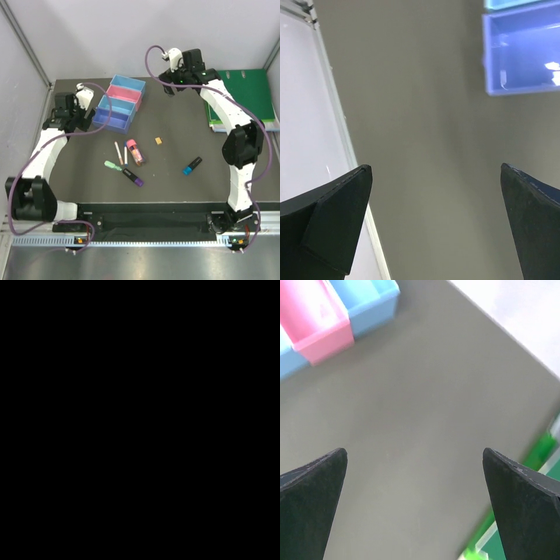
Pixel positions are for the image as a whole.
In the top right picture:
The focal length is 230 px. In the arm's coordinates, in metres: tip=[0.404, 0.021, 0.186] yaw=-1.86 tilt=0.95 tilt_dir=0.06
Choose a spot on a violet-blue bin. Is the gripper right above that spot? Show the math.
Violet-blue bin: at (547, 58)
Where the gripper would land: (491, 154)
Offset right in the picture: about 0.069 m
Offset up in the picture: about 0.113 m
Picture right, in the arm's axes = (cos(yaw), sin(yaw)) = (cos(-1.86), sin(-1.86)) = (-0.285, -0.958)
Picture up, in the arm's axes = (-sin(yaw), cos(yaw)) = (0.958, -0.285)
Move = offset right * picture right + offset up * picture up = 0.069 * (-0.285, -0.958) + 0.113 * (0.958, -0.285) = (0.089, -0.098) m
New position = tip + move = (0.404, 0.021) + (0.089, -0.098) = (0.493, -0.077) m
Length of the move = sqrt(0.089^2 + (-0.098)^2) = 0.132 m
Lined up (within 0.02 m)? 0.132 >= 0.02, so no
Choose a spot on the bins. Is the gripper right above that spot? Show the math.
Bins: at (518, 61)
Where the gripper would land: (491, 154)
Offset right in the picture: about 0.036 m
Offset up in the picture: about 0.113 m
Picture right, in the arm's axes = (cos(yaw), sin(yaw)) = (cos(-1.86), sin(-1.86)) = (-0.285, -0.958)
Picture up, in the arm's axes = (-sin(yaw), cos(yaw)) = (0.958, -0.285)
Move = offset right * picture right + offset up * picture up = 0.036 * (-0.285, -0.958) + 0.113 * (0.958, -0.285) = (0.098, -0.067) m
New position = tip + move = (0.404, 0.021) + (0.098, -0.067) = (0.502, -0.046) m
Length of the move = sqrt(0.098^2 + (-0.067)^2) = 0.119 m
Lined up (within 0.02 m)? 0.119 >= 0.02, so no
